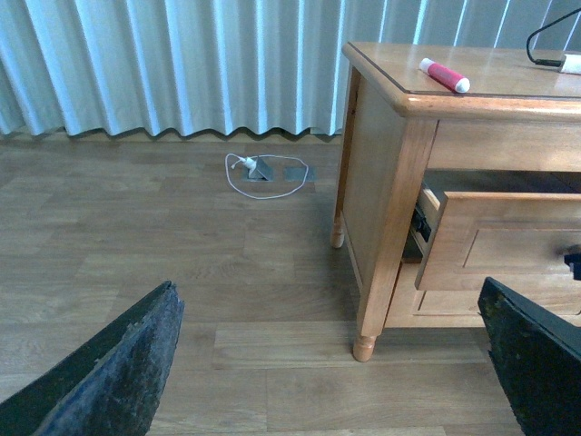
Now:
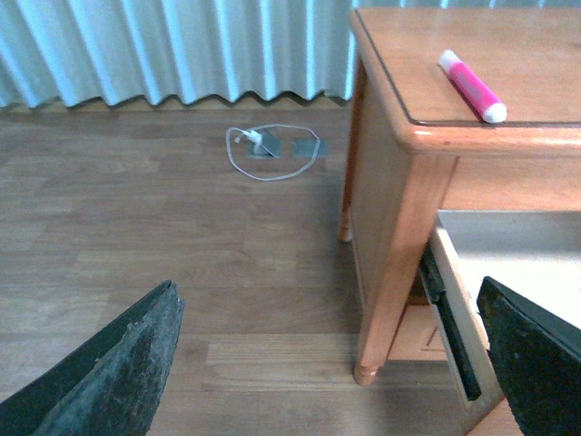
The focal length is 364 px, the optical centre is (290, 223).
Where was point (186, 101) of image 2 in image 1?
[184, 133]
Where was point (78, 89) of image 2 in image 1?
[82, 120]
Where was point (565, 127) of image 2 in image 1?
[510, 98]
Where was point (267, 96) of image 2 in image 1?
[259, 131]
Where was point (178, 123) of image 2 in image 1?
[176, 152]
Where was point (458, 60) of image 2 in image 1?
[433, 62]
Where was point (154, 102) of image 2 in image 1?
[154, 133]
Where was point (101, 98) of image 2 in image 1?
[103, 129]
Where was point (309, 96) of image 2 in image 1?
[297, 132]
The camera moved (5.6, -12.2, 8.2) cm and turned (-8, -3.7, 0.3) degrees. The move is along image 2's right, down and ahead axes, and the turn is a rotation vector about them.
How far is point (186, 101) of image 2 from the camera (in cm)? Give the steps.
Same point in image 1: (184, 133)
Lens distortion: small
With the camera's turn undone = (184, 133) rotated by (8, 3.7, -0.3) degrees = (204, 79)
Parallax in y = 79 − 101 = -22 px
Pixels from centre = 79 − 223 = -144 px
Depth = (focal length × move down − pixels from centre × move ahead) / parallax = (364 × (-12.2) − (-144) × 8.2) / (-22) = (-4440.8 − (-1180.8)) / (-22) = -3260 / (-22) = 148.2 cm
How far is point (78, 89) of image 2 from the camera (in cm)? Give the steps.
Same point in image 1: (82, 120)
Lens distortion: small
With the camera's turn undone = (82, 120) rotated by (8, 3.7, -0.3) degrees = (102, 68)
Parallax in x = 102 − 78 = 24 px
Pixels from centre = 102 − 290 = -188 px
Depth = (focal length × move right − pixels from centre × move ahead) / parallax = (364 × 5.6 − (-188) × 8.2) / 24 = (2038.4 − (-1541.6)) / 24 = 3580 / 24 = 149.2 cm
